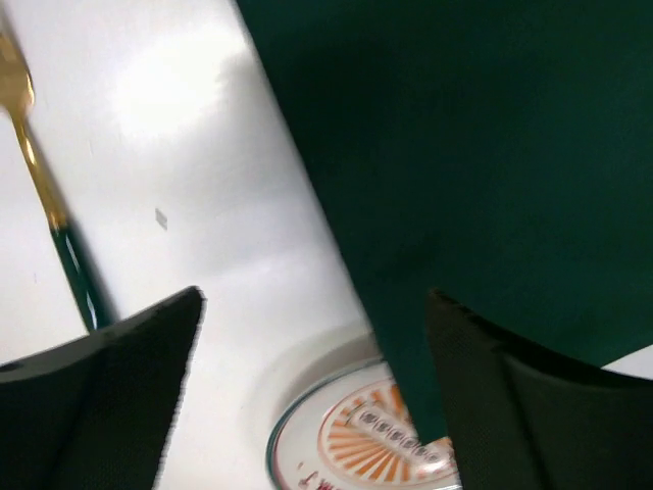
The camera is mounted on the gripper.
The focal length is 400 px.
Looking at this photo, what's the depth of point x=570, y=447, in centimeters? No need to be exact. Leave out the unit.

6

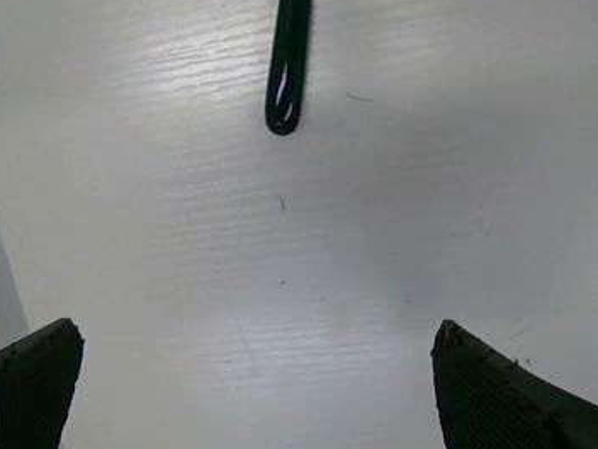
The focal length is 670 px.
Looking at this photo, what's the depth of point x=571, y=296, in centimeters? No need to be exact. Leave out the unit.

30

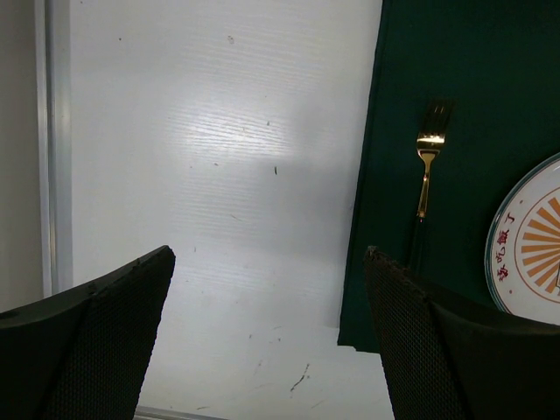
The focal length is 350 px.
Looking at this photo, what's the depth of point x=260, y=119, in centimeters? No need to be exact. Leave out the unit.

33

